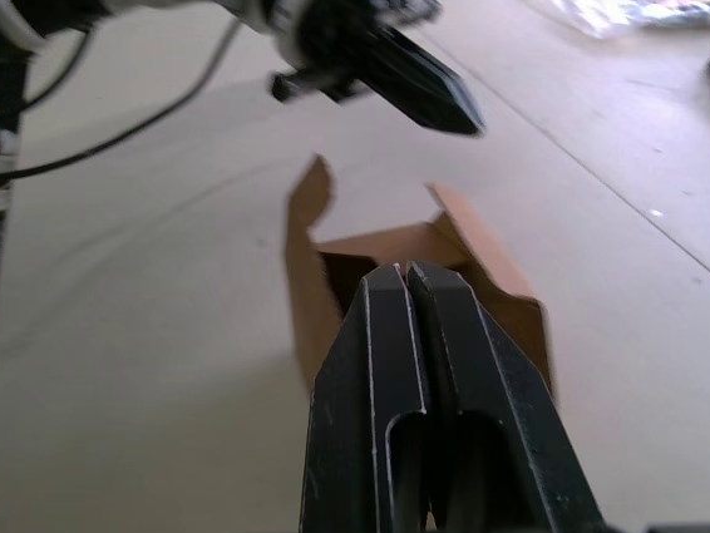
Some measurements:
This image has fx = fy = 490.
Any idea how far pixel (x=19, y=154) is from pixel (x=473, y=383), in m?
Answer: 0.432
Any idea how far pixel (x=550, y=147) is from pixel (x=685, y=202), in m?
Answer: 0.095
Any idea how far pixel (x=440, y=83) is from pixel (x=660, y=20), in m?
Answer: 0.364
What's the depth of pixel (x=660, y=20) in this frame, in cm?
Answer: 44.9
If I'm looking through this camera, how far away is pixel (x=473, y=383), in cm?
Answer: 6.1
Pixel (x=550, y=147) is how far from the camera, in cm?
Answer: 34.6
